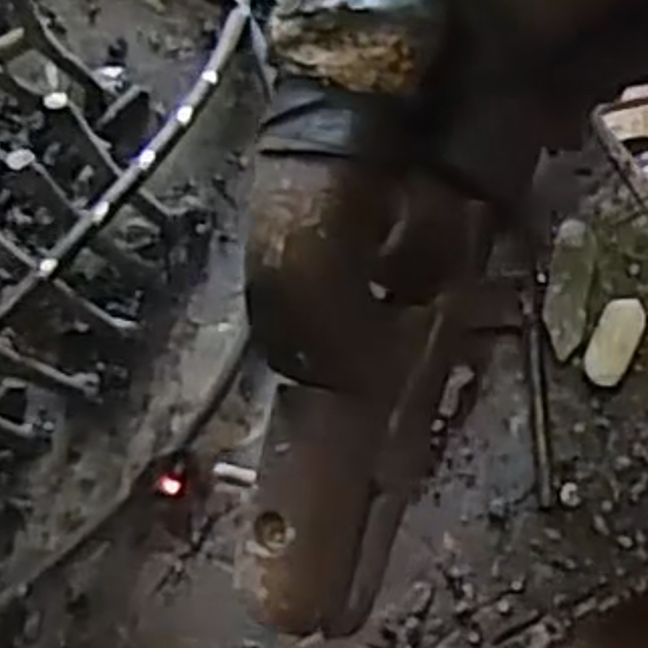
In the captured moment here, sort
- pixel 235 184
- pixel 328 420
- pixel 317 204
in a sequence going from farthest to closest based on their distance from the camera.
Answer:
pixel 235 184
pixel 328 420
pixel 317 204

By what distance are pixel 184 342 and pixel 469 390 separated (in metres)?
0.08

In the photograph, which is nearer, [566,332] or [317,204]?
[317,204]

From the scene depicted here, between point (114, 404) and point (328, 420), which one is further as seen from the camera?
point (114, 404)

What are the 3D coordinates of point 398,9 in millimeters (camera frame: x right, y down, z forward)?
(15, -64, 253)

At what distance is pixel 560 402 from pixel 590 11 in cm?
10.7

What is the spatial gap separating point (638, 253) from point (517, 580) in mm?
94

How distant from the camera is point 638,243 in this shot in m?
0.34

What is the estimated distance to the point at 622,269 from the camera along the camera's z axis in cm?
34.4

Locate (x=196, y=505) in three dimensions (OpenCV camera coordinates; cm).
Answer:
(-3.4, 4.8, 34.5)

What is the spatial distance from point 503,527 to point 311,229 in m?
0.12

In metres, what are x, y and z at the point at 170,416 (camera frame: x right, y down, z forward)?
(-0.042, 0.025, 0.352)

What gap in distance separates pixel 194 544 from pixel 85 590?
32mm

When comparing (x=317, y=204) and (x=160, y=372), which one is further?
(x=160, y=372)

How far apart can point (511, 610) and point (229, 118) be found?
0.528ft

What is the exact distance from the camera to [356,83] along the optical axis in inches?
9.94

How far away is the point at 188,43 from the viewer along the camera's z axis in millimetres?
381

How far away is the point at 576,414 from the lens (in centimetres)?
33.9

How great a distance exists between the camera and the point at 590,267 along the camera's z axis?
341 millimetres

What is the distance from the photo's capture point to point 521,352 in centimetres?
34.3

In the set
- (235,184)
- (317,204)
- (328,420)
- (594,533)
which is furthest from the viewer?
(235,184)

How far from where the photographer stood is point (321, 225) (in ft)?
0.83

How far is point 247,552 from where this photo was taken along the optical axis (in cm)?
27.1
